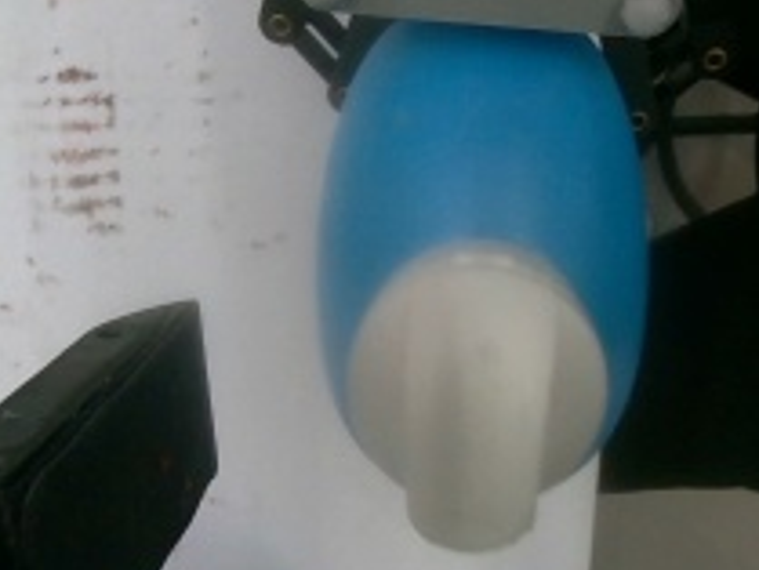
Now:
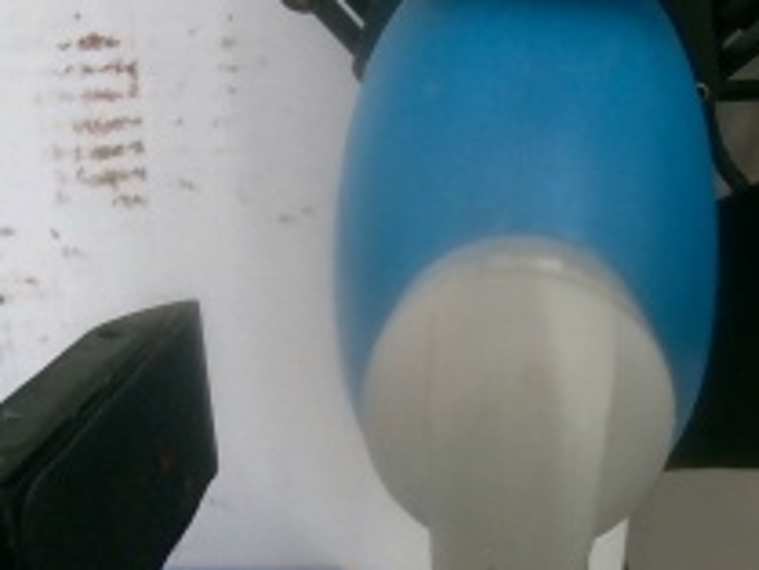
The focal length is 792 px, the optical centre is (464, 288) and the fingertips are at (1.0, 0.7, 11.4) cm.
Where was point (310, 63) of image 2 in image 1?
[284, 96]
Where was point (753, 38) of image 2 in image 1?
[684, 72]
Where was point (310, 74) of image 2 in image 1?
[284, 106]
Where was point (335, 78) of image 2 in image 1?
[309, 108]
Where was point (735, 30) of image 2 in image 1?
[668, 65]
